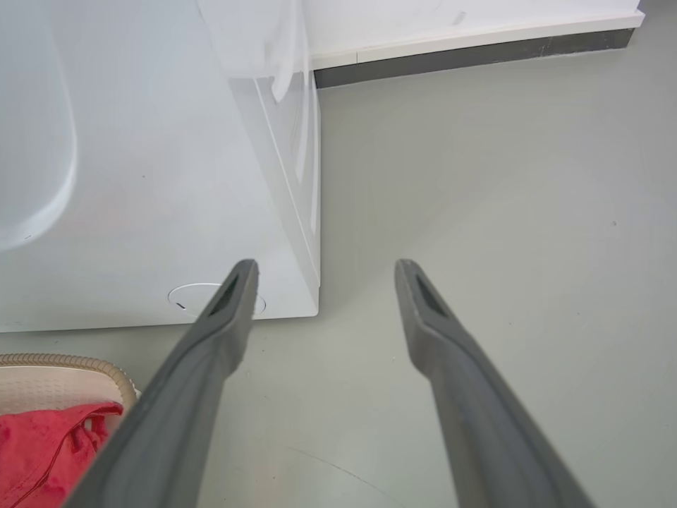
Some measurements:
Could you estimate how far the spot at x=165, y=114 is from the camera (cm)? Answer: 19.9 centimetres
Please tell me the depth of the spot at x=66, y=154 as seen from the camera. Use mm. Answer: 239 millimetres
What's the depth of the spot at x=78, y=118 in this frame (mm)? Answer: 195 millimetres
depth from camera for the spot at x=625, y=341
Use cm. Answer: 42.2 centimetres
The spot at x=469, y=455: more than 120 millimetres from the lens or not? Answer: No
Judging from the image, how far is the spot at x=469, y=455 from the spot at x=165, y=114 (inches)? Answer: 8.7 inches
